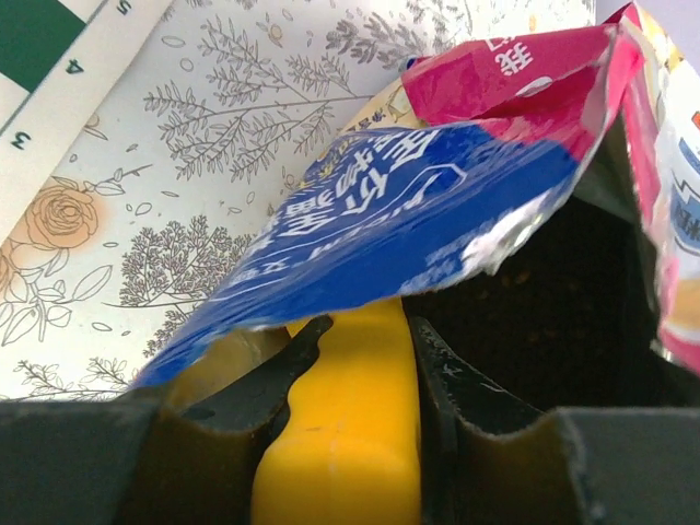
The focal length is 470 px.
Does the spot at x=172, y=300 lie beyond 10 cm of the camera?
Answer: yes
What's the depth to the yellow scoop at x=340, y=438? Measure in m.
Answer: 0.067 m
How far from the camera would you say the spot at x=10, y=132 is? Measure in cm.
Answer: 18.8 cm
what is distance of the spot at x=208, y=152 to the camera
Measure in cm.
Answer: 24.8 cm
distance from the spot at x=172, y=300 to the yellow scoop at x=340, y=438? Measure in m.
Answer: 0.193 m
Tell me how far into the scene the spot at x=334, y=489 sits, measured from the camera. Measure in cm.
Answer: 6.3 cm
